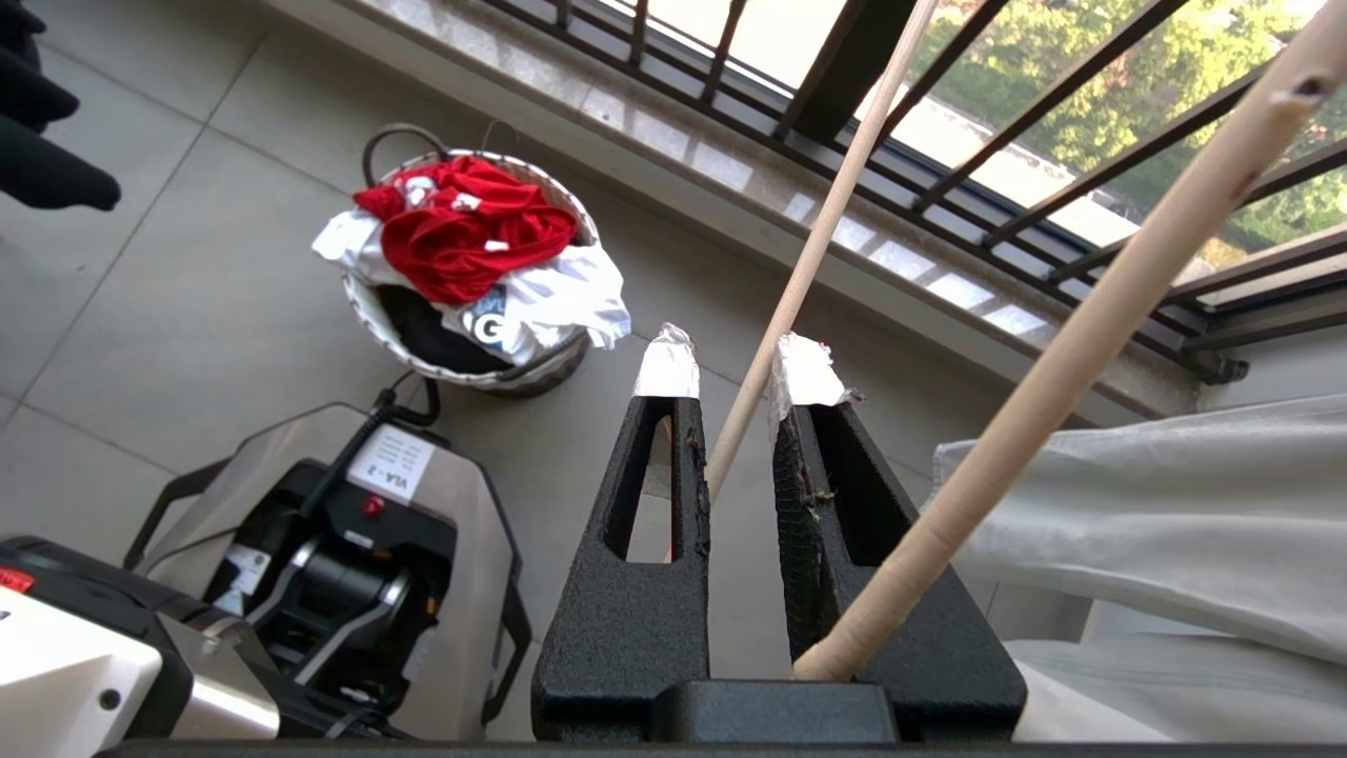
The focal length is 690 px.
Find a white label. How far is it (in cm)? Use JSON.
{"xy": [390, 461], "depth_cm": 103.1}
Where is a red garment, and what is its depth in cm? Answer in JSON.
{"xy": [437, 238], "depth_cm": 92.0}
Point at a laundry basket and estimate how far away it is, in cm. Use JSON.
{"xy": [559, 361], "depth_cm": 102.5}
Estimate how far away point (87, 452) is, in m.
1.236
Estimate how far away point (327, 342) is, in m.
1.289
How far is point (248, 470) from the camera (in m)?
1.013
